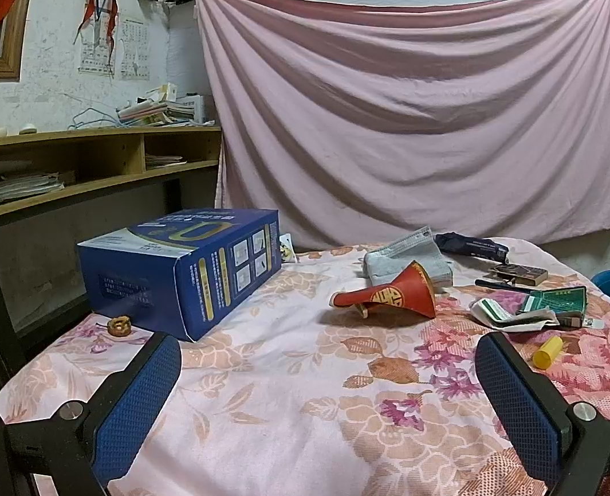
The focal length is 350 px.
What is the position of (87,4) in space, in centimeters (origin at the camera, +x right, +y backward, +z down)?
(-80.4, -85.5, -85.8)

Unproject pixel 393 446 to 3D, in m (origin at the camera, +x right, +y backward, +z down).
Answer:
(0.043, -0.153, 0.101)

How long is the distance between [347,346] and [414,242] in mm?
151

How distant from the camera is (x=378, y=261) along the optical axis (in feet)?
1.212

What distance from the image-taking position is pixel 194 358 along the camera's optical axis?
9.45 inches

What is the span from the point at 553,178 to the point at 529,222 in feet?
0.629

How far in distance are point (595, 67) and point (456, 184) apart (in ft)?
2.573

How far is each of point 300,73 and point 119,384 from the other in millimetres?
1296

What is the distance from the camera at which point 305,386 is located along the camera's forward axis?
0.209 m

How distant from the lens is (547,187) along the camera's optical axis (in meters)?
1.044

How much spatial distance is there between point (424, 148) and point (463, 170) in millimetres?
160

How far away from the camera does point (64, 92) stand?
89.8 cm

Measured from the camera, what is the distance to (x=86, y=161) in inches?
37.31

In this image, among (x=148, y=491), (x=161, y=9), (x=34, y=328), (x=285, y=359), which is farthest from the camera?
(x=161, y=9)

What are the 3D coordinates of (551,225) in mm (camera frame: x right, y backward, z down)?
(911, -1074, -78)

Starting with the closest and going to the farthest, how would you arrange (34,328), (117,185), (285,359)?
1. (285,359)
2. (34,328)
3. (117,185)

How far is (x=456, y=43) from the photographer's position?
101.7 centimetres

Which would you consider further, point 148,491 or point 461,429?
point 461,429

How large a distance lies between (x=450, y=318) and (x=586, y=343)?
4.82 inches

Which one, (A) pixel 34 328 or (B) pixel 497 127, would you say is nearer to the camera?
(A) pixel 34 328

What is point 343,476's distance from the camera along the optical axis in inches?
5.68

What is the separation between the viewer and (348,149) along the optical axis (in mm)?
1221

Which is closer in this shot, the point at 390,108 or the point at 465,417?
the point at 465,417
